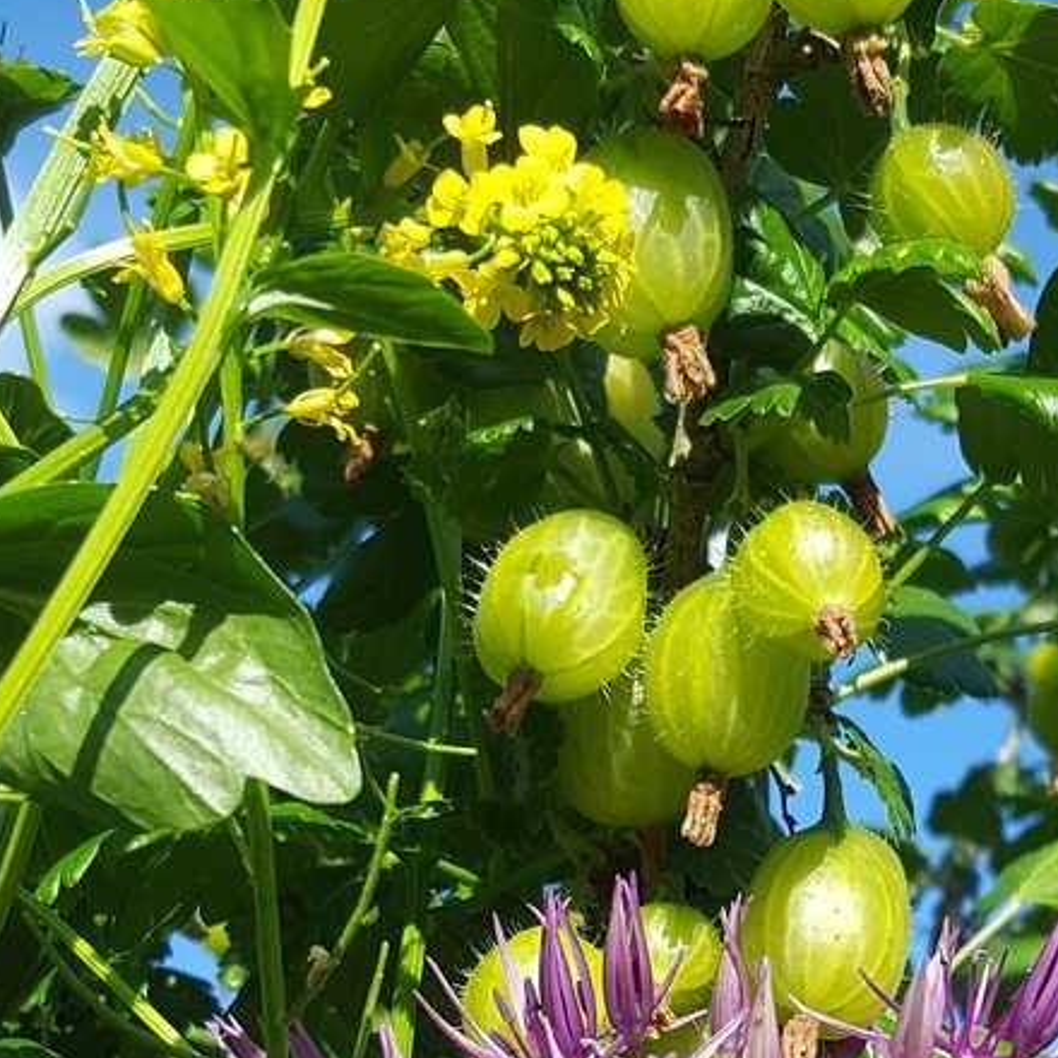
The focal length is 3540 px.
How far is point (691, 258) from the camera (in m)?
0.369
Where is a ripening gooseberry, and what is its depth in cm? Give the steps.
Pixel: (720, 691)
Edge pixels: (705, 573), (712, 833)
Span in pixels = sqrt((712 - 705)**2 + (833 - 573)**2) = 260 px
Physical span ~ 2.7 cm
Depth = focal length * physical span / span in pixels = 3540 * 2.7 / 260 = 36.8 cm
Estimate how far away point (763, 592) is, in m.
0.359
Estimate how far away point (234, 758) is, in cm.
31.7
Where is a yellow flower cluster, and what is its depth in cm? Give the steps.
Pixel: (522, 232)
Edge pixels: (438, 176), (621, 301)
Span in pixels = sqrt((621 - 438)**2 + (301 - 176)**2) = 222 px
Physical span ~ 2.1 cm
Depth = focal length * physical span / span in pixels = 3540 * 2.1 / 222 = 33.5 cm
